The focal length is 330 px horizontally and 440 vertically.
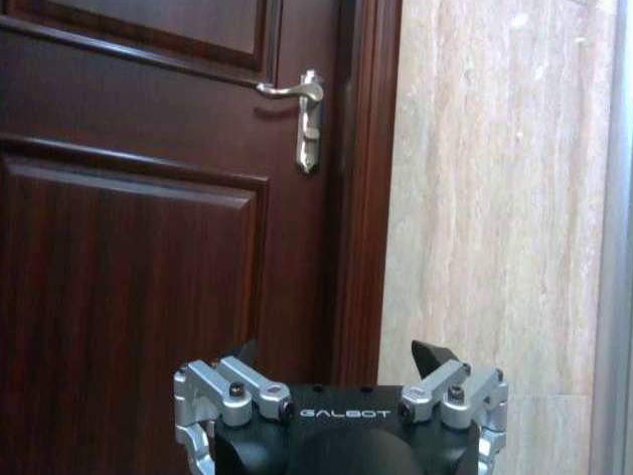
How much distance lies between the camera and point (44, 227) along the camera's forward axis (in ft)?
1.79

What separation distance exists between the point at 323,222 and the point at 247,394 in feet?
1.70

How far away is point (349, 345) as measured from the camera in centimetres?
54.2

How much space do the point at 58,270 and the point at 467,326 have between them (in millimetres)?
723

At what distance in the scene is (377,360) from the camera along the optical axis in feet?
1.78

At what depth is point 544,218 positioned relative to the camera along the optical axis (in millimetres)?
648

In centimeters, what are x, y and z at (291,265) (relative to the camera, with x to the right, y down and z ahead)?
(-4.6, 4.1, 64.3)

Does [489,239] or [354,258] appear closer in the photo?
[354,258]

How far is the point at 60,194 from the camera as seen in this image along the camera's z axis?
0.55m

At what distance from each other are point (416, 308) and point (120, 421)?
548 mm

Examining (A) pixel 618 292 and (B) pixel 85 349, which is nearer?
(B) pixel 85 349

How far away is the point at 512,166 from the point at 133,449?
813 millimetres

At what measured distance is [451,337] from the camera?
0.60 meters

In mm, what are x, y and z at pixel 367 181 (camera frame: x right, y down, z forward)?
(88, -70, 546)

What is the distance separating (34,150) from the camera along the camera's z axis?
541 mm

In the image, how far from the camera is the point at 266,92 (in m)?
0.62

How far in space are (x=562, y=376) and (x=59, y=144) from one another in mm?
989

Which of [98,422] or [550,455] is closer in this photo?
[98,422]

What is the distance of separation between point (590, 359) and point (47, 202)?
105.0 centimetres

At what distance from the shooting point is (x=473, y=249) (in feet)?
2.00

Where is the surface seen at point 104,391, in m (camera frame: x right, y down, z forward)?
(-0.370, 0.203, 0.573)
